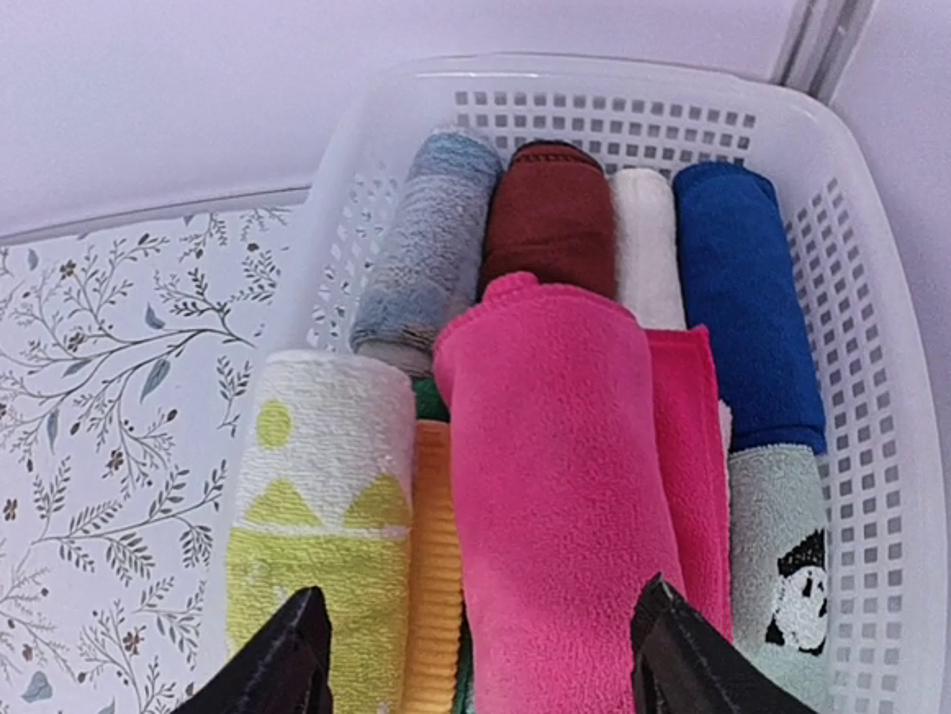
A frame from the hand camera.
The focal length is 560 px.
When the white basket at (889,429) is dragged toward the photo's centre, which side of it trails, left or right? right
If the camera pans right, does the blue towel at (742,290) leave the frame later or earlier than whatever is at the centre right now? later
